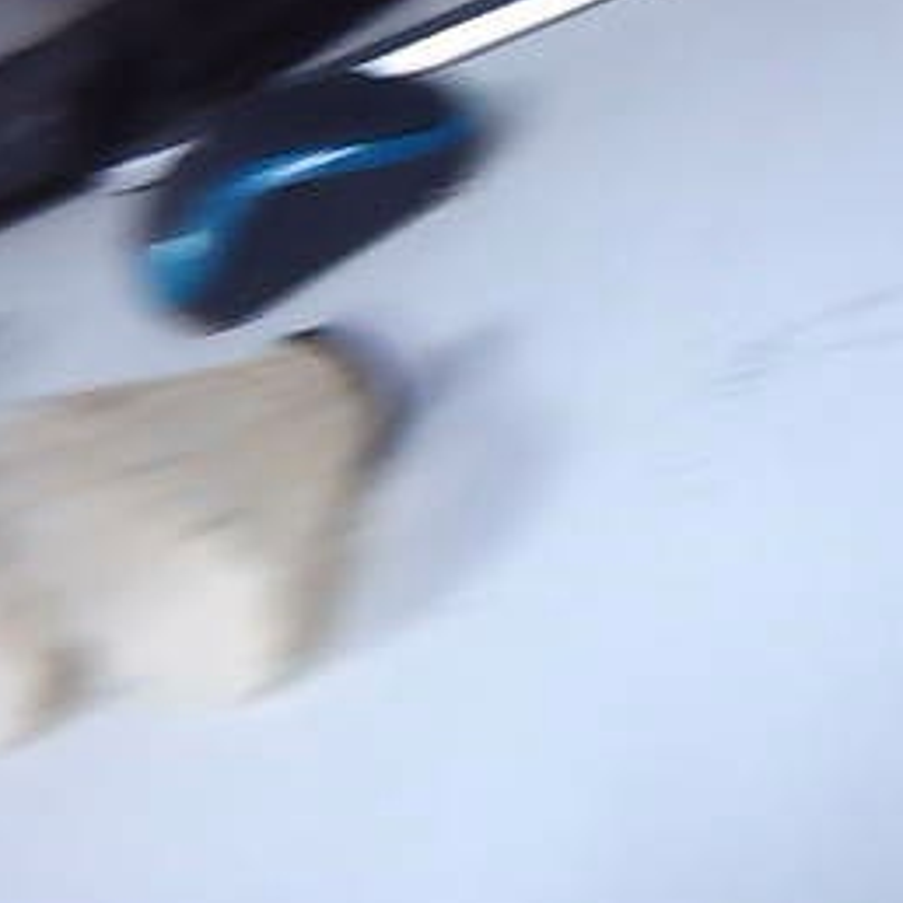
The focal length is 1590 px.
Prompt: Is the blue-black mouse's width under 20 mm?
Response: No

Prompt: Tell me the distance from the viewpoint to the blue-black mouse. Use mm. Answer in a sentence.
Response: The depth is 383 mm.

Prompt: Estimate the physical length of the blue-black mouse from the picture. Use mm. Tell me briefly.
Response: Maybe 85 mm.

